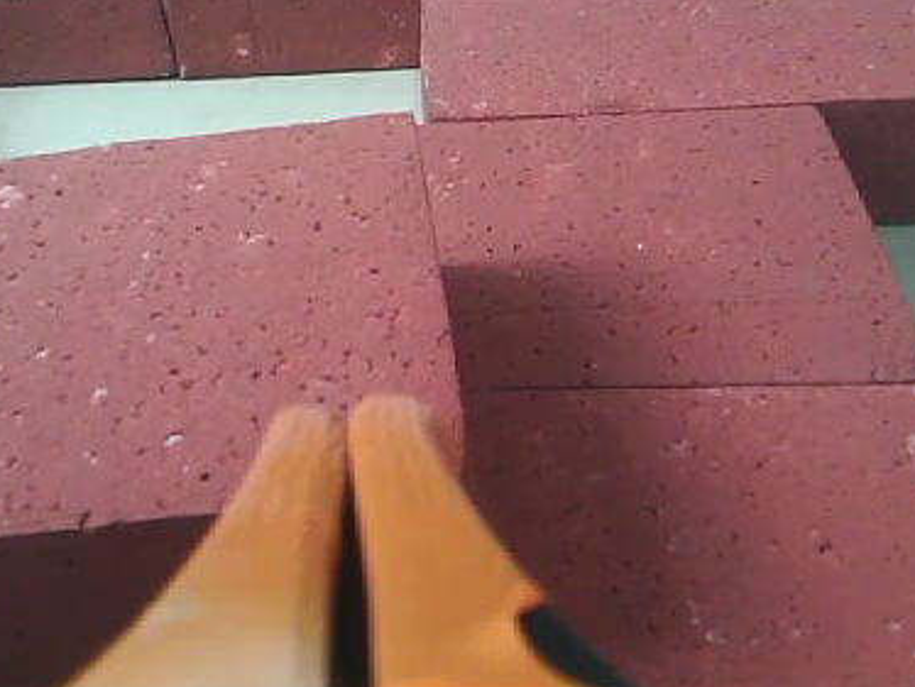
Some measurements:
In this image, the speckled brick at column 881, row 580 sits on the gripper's right.
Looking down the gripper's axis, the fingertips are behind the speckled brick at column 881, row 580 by 9.6 cm.
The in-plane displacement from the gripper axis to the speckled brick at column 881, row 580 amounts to 10.6 cm to the right and 8.9 cm down.
